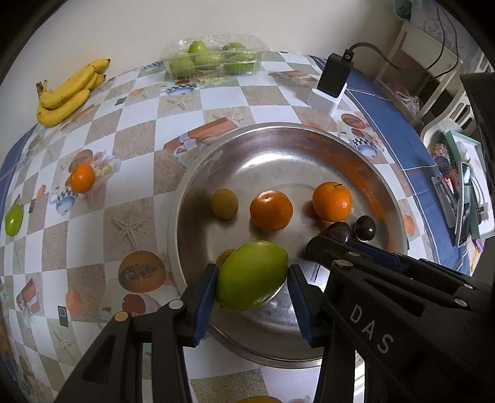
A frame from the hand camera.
(1) If you kept only the pixel columns with index below width / 2, would the black charger at [336, 73] still be visible?
Solution: no
(2) In this photo, which way should my eyes move to go from the black charger at [336, 73] to the small yellow-brown fruit at [225, 203], left or right?
Solution: left
